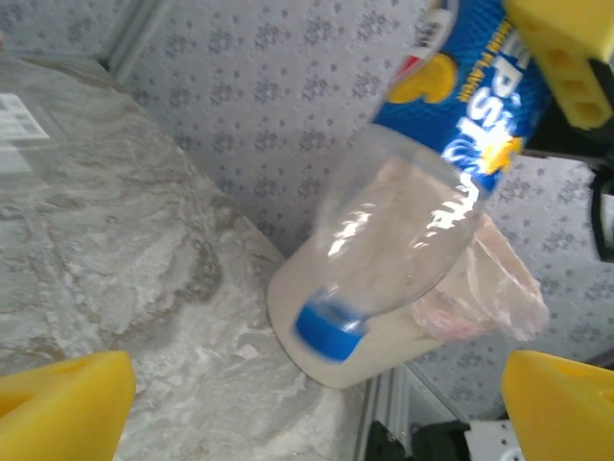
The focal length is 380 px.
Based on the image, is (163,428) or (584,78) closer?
(584,78)

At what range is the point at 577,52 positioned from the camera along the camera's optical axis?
0.409ft

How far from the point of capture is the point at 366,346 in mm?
479

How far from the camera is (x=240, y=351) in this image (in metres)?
0.471

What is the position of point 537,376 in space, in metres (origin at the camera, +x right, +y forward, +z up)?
(0.048, 0.079, -0.031)

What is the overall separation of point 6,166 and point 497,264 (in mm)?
524

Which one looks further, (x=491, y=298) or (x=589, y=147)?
(x=491, y=298)

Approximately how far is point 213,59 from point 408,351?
1.880 feet

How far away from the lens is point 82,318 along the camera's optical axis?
14.06 inches

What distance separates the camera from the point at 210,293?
0.497 meters

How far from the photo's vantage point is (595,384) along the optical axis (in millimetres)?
71

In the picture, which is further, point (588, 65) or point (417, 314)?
point (417, 314)

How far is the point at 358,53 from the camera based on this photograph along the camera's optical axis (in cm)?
59.8

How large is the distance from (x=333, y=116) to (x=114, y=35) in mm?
410

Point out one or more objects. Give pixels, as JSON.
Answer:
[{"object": "blue-labelled bottle", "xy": [413, 221]}]

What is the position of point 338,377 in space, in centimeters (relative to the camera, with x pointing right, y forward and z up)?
(3.7, 53.0, -20.7)

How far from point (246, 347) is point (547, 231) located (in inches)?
20.26

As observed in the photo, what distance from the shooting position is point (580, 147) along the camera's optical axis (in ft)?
0.555
